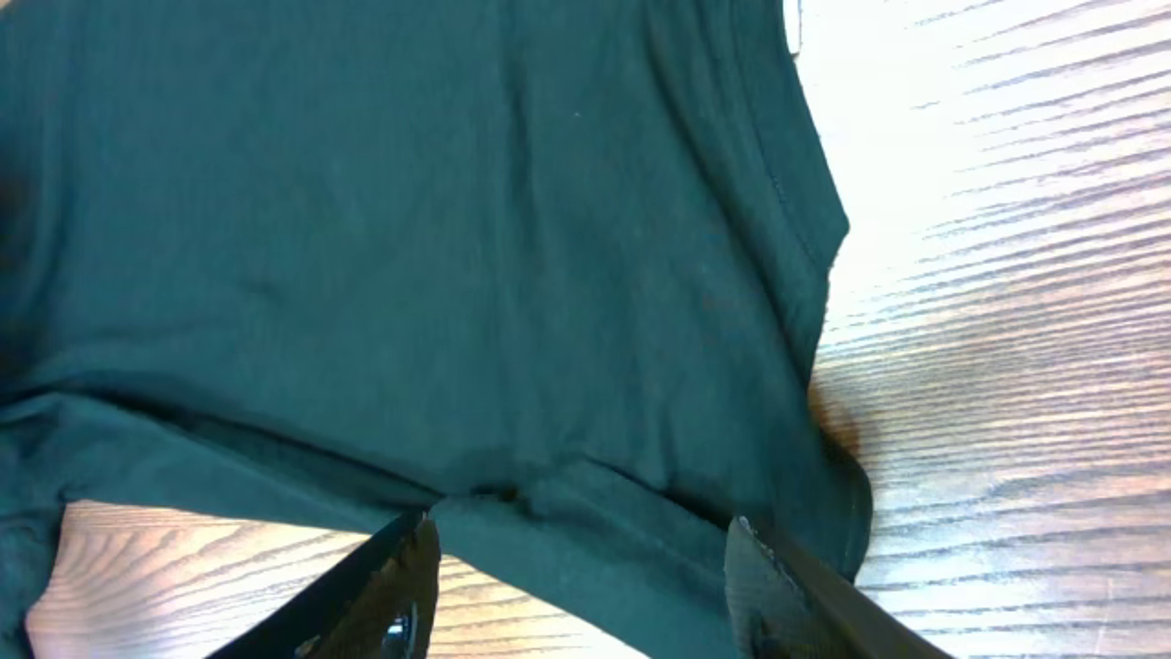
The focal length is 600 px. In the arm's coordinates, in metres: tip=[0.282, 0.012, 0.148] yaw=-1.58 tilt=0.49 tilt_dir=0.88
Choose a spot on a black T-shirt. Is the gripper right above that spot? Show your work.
Black T-shirt: pixel (421, 237)
Where the gripper would land: (730, 369)
Gap right in the picture ≈ -0.152 m
Gap up in the picture ≈ 0.053 m
Picture right, in the arm's axes = (cos(yaw), sin(yaw)) = (cos(-1.58), sin(-1.58)) = (-0.009, -1.000)
Picture up, in the arm's axes = (-sin(yaw), cos(yaw)) = (1.000, -0.009)
Move = gap right · picture right + gap up · picture up = -0.152 · (-0.009, -1.000) + 0.053 · (1.000, -0.009) = (0.054, 0.152) m
Target = tip + move = (0.282, 0.012) + (0.054, 0.152) = (0.336, 0.164) m
Length of the move = √(0.054² + 0.152²) = 0.161 m
Lined up (within 0.02 m)? 0.161 ≥ 0.02, so no
